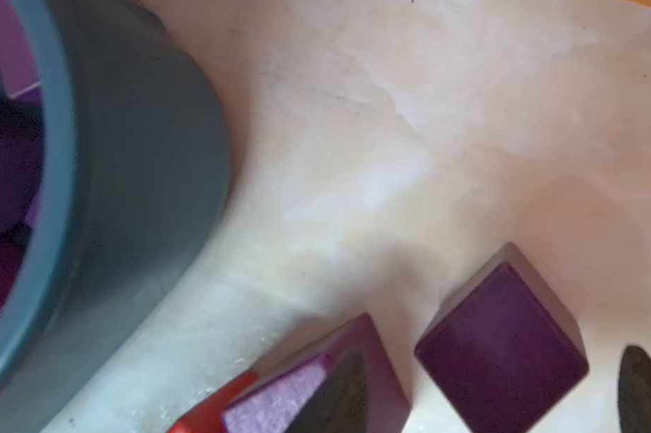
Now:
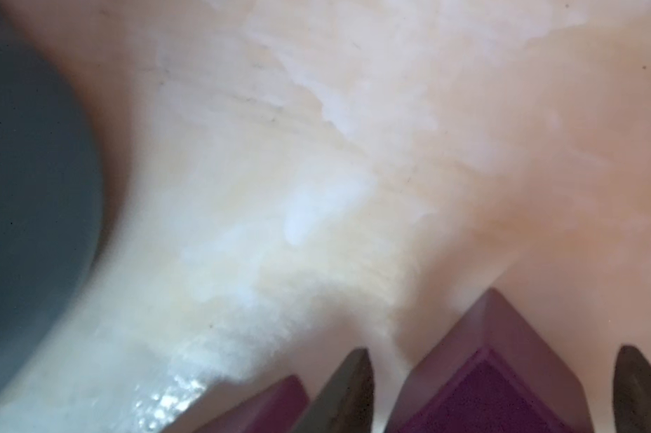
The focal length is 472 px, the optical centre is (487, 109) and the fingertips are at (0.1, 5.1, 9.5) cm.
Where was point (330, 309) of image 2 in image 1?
[396, 261]
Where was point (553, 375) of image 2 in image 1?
[555, 304]
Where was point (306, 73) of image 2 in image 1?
[383, 77]
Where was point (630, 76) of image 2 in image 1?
[634, 82]
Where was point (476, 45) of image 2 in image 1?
[514, 58]
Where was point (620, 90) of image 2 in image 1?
[626, 93]
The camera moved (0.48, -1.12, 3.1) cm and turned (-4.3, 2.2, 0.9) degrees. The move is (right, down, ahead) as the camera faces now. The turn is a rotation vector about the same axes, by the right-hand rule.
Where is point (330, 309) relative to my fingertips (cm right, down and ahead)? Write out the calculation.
Same point in image 1: (396, 261)
Lens distortion: small
Without the rotation = (396, 261) rotated by (4.3, -2.2, -0.9) degrees = (381, 225)
Parallax in y = 225 - 309 = -84 px
Pixels from centre = 225 - 109 = 116 px
Depth = (focal length * move down - pixels from centre * move ahead) / parallax = (472 * (-1.12) - 116 * 3.1) / (-84) = (-528.64 - 359.6) / (-84) = -888.24 / (-84) = 10.6 cm
Right of the camera ~ -3.5 cm
Down from the camera ~ 4.2 cm
From the fingertips = (right, down, depth) - fingertips = (-3.5, 4.2, 10.6) - (0.1, 5.1, 9.5) = (-3.6, -0.9, 1.1) cm
Between the fingers? maybe
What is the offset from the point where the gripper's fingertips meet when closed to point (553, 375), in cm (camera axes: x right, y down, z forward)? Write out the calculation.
Same point in image 1: (555, 304)
Lens distortion: small
Without the rotation = (555, 304) rotated by (4.3, -2.2, -0.9) degrees = (538, 262)
Parallax in y = 262 - 375 = -113 px
Pixels from centre = 262 - 109 = 153 px
Depth = (focal length * move down - pixels from centre * move ahead) / parallax = (472 * (-1.12) - 153 * 3.1) / (-113) = (-528.64 - 474.3) / (-113) = -1002.94 / (-113) = 8.9 cm
Right of the camera ~ 1.2 cm
Down from the camera ~ 4.7 cm
From the fingertips = (right, down, depth) - fingertips = (1.2, 4.7, 8.9) - (0.1, 5.1, 9.5) = (1.1, -0.4, -0.6) cm
Between the fingers? yes
